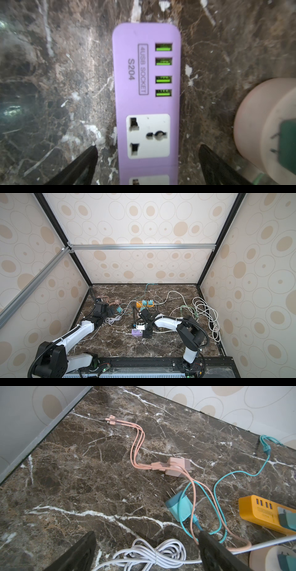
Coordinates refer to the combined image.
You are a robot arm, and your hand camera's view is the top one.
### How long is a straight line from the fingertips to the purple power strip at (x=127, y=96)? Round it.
5 cm

